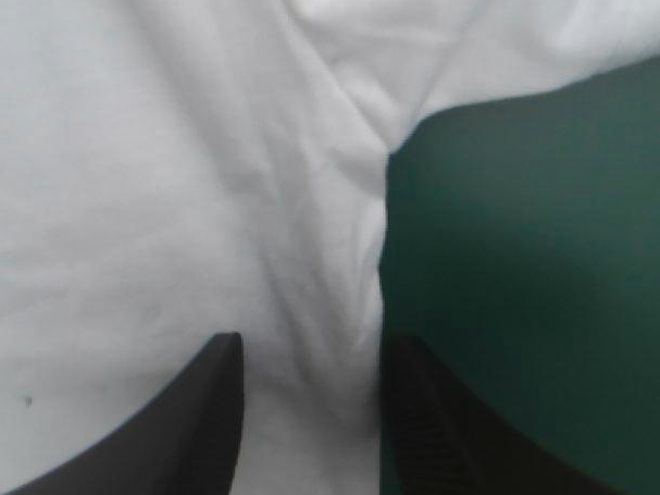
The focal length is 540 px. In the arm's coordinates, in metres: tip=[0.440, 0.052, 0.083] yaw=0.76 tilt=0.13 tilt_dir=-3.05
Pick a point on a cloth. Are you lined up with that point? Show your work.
Cloth: pixel (175, 155)
Where the gripper would land: (316, 373)
Offset right in the picture ≈ -0.030 m
Offset up in the picture ≈ 0.048 m
Picture right, in the arm's axes = (cos(yaw), sin(yaw)) = (cos(0.76), sin(0.76)) = (0.725, 0.689)
Picture up, in the arm's axes = (-sin(yaw), cos(yaw)) = (-0.689, 0.725)
Move = offset right * picture right + offset up * picture up = -0.030 * (0.725, 0.689) + 0.048 * (-0.689, 0.725) = (-0.055, 0.014) m
New position = tip + move = (0.440, 0.052) + (-0.055, 0.014) = (0.385, 0.066) m
Distance to move = sqrt((-0.055)^2 + 0.014^2) = 0.057 m
Lined up (within 0.02 m)? 0.057 >= 0.02, so no
